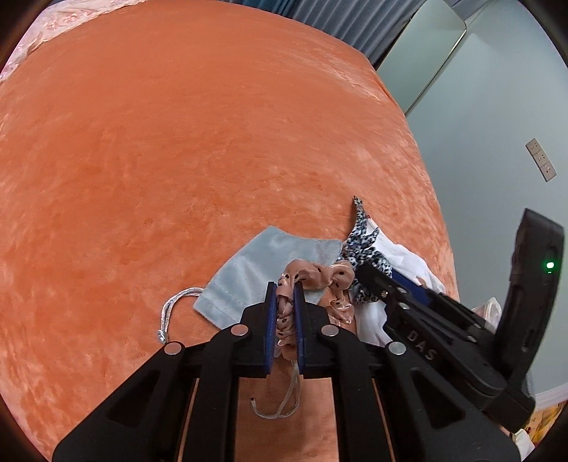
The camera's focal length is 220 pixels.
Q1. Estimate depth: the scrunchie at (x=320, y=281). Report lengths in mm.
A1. ~126 mm.

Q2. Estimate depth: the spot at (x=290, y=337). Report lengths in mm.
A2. ~108 mm.

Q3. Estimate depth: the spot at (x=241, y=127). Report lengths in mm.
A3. ~232 mm.

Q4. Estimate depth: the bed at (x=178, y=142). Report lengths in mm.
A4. ~190 mm.

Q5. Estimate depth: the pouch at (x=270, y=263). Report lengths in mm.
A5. ~163 mm.

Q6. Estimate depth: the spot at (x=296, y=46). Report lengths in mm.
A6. ~474 mm.

